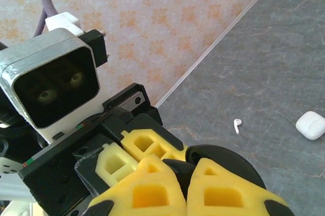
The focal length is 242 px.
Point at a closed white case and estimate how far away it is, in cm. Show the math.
Location: (312, 124)
Opposite edges: (302, 135), (321, 116)
Size in pixels = sqrt((321 - 302)^2 + (135 - 116)^2) = 27 px
True size: about 4.5 cm
Depth = focal length * true size / size in pixels = 242 * 4.5 / 27 = 40.3 cm
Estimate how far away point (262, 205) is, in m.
0.061
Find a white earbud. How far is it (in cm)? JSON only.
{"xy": [237, 124], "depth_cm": 52.3}
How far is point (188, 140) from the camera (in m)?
0.585
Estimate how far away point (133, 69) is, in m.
0.740
